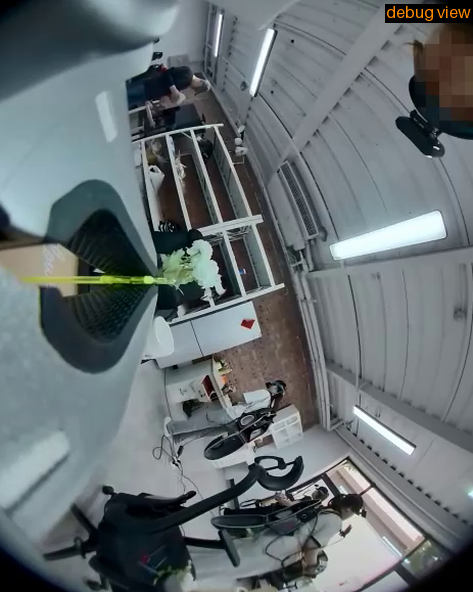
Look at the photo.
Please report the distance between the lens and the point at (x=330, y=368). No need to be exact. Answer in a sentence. The point at (x=330, y=368) sits about 2.7 m away.
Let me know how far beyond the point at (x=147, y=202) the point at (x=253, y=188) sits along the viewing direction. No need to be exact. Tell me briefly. Something like 0.7 m.
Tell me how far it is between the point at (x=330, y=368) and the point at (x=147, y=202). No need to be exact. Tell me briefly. Best guess: 4.3 m.
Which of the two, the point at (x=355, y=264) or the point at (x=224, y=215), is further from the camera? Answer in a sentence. The point at (x=224, y=215) is more distant.
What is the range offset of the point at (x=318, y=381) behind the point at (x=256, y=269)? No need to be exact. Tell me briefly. 0.4 m behind.
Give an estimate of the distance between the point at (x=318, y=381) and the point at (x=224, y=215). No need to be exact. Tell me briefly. Around 3.8 m, point to point.
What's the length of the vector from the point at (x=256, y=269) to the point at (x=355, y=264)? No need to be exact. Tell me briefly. Estimated: 1.4 m.
